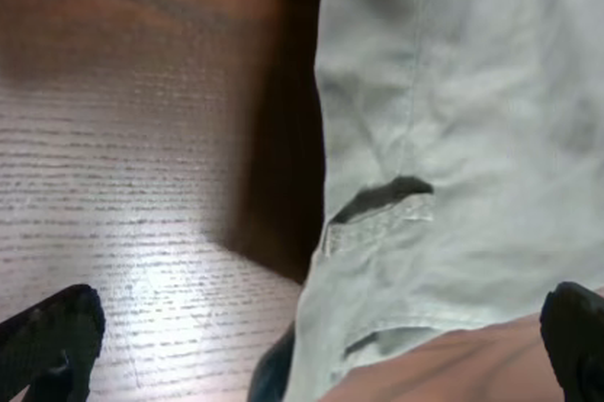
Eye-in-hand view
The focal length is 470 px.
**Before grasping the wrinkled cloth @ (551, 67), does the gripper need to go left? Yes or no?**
no

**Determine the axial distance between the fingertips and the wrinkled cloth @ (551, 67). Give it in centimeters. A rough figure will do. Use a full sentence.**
Only counting the approach direction, the wrinkled cloth @ (551, 67) is forward of the fingertip plane by 17 centimeters.

